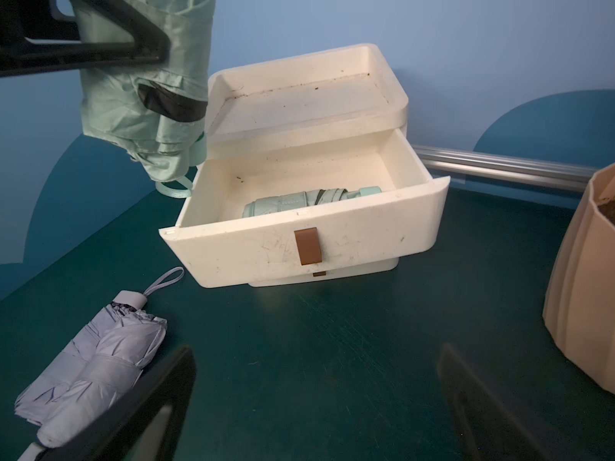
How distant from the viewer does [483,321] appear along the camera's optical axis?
0.365 meters

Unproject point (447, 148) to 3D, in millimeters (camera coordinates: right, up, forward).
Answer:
(283, 156, 512)

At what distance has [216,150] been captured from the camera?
314mm

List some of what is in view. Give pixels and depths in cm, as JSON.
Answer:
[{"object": "white cabinet", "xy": [303, 95], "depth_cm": 40.3}]

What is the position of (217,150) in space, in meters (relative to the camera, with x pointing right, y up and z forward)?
(-0.110, 0.092, 0.314)

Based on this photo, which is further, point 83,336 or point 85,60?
point 83,336

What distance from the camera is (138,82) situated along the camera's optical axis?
0.502 feet

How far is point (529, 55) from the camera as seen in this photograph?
38.8 centimetres

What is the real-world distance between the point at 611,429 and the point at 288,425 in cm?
33.9

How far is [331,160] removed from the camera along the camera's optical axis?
34.8 centimetres

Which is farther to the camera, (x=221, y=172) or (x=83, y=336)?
(x=83, y=336)

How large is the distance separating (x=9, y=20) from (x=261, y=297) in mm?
393

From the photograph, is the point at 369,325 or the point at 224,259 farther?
the point at 369,325

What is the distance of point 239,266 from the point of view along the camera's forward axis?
0.267 metres

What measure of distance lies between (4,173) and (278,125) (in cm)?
60.4

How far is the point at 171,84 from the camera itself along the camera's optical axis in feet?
0.515

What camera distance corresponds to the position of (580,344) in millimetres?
273

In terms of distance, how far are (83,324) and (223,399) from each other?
1.075 feet
